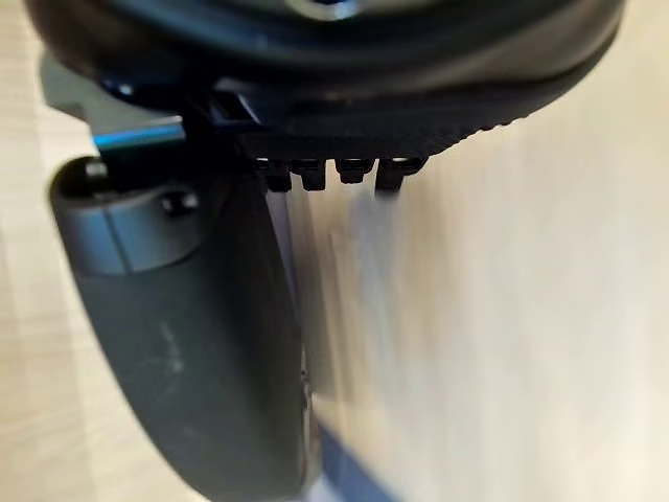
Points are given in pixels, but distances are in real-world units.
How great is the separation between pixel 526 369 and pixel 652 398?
0.124ft

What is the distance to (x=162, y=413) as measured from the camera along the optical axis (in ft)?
0.207

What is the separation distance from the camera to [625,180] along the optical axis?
0.302 ft

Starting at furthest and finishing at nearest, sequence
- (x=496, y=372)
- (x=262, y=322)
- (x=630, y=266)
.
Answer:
(x=496, y=372) > (x=630, y=266) > (x=262, y=322)

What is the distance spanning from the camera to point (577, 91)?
0.098 metres

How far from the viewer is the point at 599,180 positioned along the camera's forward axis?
3.84 inches

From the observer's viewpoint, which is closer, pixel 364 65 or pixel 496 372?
pixel 364 65

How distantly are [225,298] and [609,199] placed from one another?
11.4 cm

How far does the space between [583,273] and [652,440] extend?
5.4 centimetres

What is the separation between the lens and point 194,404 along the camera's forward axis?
0.063 m

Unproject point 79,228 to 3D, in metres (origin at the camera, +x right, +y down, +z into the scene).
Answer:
(-0.039, -0.004, 0.047)

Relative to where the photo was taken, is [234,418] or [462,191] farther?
[462,191]

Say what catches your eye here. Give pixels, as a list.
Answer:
- folder [355, 487]

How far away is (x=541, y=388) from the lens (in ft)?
0.393

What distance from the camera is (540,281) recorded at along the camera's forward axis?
0.378ft

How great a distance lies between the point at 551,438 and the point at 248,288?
13.1 centimetres

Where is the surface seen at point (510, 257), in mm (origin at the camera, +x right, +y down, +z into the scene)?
(67, 1, 123)

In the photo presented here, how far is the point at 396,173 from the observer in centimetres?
12.3
